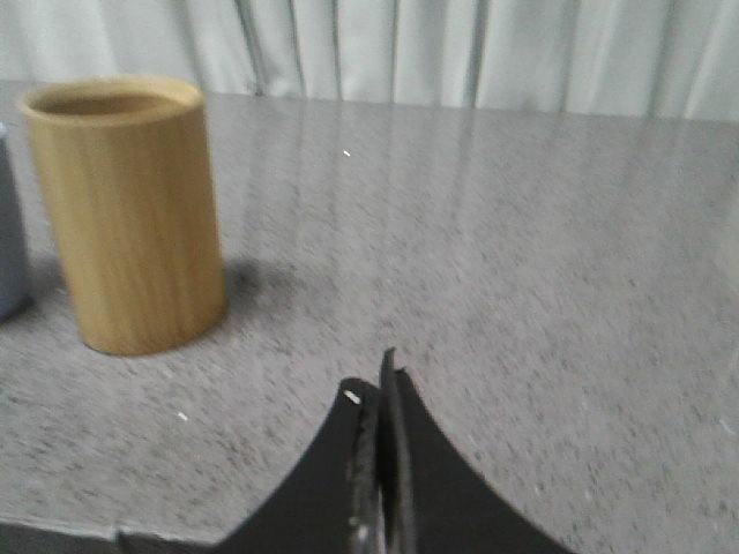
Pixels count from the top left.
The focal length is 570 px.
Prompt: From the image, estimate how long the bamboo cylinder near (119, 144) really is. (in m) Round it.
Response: 0.15

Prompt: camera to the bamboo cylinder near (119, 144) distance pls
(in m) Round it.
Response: 0.25

